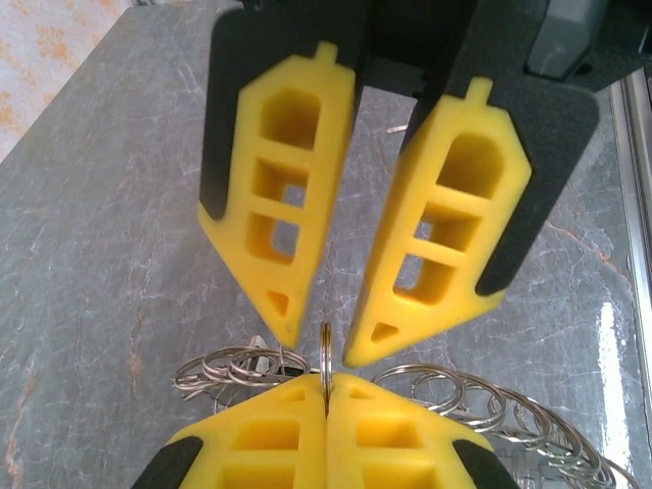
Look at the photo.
1. What's the depth to the spot at x=67, y=323? Tell me briefly.
Somewhere near 0.368 meters.
2. How far does the spot at x=509, y=28 lie from the point of view of this shot? Tell me briefly.
Roughly 0.063 meters from the viewpoint.
3. depth from camera for the spot at x=115, y=393
Tell me briefly.
Maybe 0.320 meters.
4. Please give distance of the spot at x=67, y=323 from the spot at x=286, y=393. Tell me briefly.
Just about 0.369 meters.
5. Is it more than 0.04 meters from the camera to the spot at x=406, y=230? Write 1 for yes and 0 for no.
1
6. Report the depth value at the spot at x=286, y=393. Answer in a sentence.
The spot at x=286, y=393 sits about 0.080 meters away.
7. Please estimate how far the spot at x=590, y=129 lies from the spot at x=115, y=393. Tell me briefly.
approx 0.357 meters
